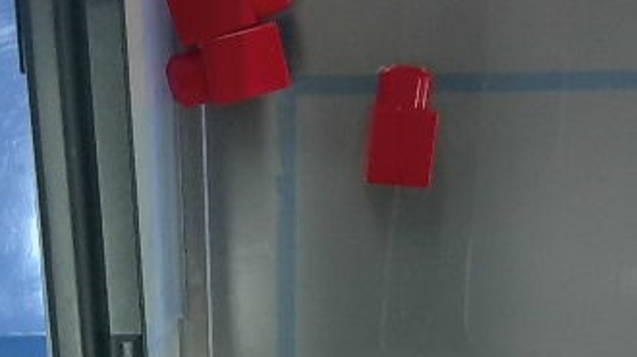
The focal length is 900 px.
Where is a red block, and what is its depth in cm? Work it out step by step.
Location: (398, 145)
Edges: (397, 186), (410, 67)
Span in pixels = √((410 - 397)² + (186 - 67)²) = 120 px
Physical span ≈ 5.7 cm
Depth = focal length · physical span / span in pixels = 900 · 5.7 / 120 = 42.8 cm
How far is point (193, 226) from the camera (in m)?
0.477
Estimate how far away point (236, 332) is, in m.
0.491
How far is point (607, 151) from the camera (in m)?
0.466
